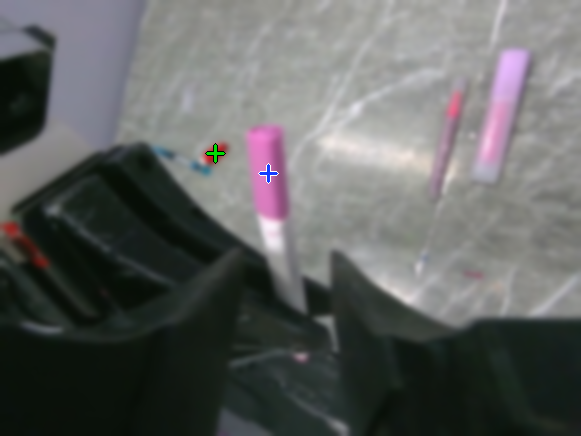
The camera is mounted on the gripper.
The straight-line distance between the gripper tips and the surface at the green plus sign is 0.346 m.
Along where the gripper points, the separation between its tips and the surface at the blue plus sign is 0.006 m.
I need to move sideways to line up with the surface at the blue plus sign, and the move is 0.004 m to the left.
